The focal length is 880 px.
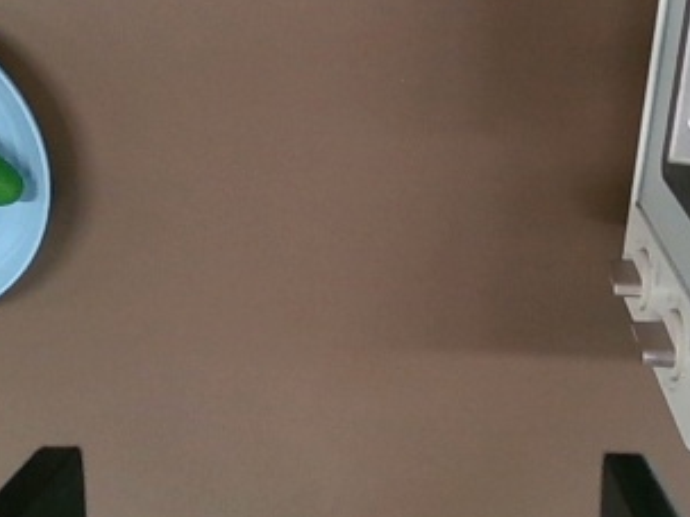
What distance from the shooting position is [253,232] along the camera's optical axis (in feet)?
2.014

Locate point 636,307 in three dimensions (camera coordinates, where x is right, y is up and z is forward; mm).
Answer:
(179, -30, 531)

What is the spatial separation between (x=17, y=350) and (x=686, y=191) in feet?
1.586

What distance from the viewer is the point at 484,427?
674mm

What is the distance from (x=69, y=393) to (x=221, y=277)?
6.09 inches

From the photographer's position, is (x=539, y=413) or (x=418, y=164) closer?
(x=418, y=164)

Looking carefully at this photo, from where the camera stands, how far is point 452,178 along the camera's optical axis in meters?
0.586

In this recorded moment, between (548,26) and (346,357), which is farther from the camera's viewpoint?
(346,357)

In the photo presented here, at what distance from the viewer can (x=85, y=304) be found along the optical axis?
2.128 ft

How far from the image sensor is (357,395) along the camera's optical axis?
2.192 ft

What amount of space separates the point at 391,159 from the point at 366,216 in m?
0.045

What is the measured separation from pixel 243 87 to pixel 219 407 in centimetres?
25.0

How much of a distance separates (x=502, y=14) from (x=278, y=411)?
0.338 m

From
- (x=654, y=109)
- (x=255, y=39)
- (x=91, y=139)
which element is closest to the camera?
(x=654, y=109)

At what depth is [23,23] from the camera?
559 millimetres

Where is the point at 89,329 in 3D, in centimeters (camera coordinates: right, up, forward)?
(-18.3, -5.0, 65.7)

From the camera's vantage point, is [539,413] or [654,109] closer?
[654,109]

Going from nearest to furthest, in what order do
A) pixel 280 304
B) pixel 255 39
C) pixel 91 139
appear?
pixel 255 39
pixel 91 139
pixel 280 304

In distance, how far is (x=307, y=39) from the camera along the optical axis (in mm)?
551

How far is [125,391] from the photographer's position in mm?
680

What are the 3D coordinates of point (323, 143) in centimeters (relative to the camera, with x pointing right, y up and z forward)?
(-1.4, 7.7, 58.1)

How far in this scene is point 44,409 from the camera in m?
0.691

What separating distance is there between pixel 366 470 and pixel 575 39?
14.38 inches
